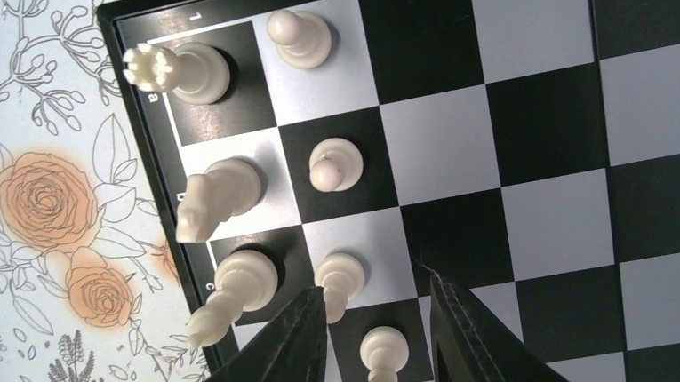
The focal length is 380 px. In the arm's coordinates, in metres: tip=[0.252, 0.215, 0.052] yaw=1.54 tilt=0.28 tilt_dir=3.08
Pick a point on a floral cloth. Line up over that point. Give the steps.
Floral cloth: pixel (95, 310)
Spot straight below the gripper: (386, 263)
Gap right in the picture ~ -0.116 m
Gap up in the picture ~ -0.028 m
Picture right, in the arm's axes = (cos(yaw), sin(yaw)) = (cos(1.54), sin(1.54)) = (0.031, 1.000)
Picture up, in the arm's axes = (-sin(yaw), cos(yaw)) = (-1.000, 0.031)
Move = gap right * picture right + gap up * picture up = -0.116 * (0.031, 1.000) + (-0.028) * (-1.000, 0.031) = (0.024, -0.117) m
New position = tip + move = (0.252, 0.215) + (0.024, -0.117) = (0.276, 0.098) m
Length of the move = sqrt(0.024**2 + (-0.117)**2) = 0.119 m
Lined up to begin with (within 0.02 m)? 0.119 >= 0.02, so no
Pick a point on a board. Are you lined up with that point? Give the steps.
Board: pixel (532, 83)
Spot straight below the gripper: (386, 263)
Gap right in the picture ~ 0.043 m
Gap up in the picture ~ 0.056 m
Picture right, in the arm's axes = (cos(yaw), sin(yaw)) = (cos(1.54), sin(1.54)) = (0.031, 1.000)
Picture up, in the arm's axes = (-sin(yaw), cos(yaw)) = (-1.000, 0.031)
Move = gap right * picture right + gap up * picture up = 0.043 * (0.031, 1.000) + 0.056 * (-1.000, 0.031) = (-0.055, 0.045) m
New position = tip + move = (0.252, 0.215) + (-0.055, 0.045) = (0.197, 0.260) m
Length of the move = sqrt((-0.055)**2 + 0.045**2) = 0.071 m
Lined up (within 0.02 m)? 0.071 >= 0.02, so no
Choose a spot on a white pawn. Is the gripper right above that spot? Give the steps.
White pawn: pixel (297, 30)
Spot straight below the gripper: (386, 263)
Gap right in the picture ~ -0.020 m
Gap up in the picture ~ 0.068 m
Picture right, in the arm's axes = (cos(yaw), sin(yaw)) = (cos(1.54), sin(1.54)) = (0.031, 1.000)
Picture up, in the arm's axes = (-sin(yaw), cos(yaw)) = (-1.000, 0.031)
Move = gap right * picture right + gap up * picture up = -0.020 * (0.031, 1.000) + 0.068 * (-1.000, 0.031) = (-0.069, -0.018) m
New position = tip + move = (0.252, 0.215) + (-0.069, -0.018) = (0.183, 0.197) m
Length of the move = sqrt((-0.069)**2 + (-0.018)**2) = 0.071 m
Lined up (within 0.02 m)? 0.071 >= 0.02, so no
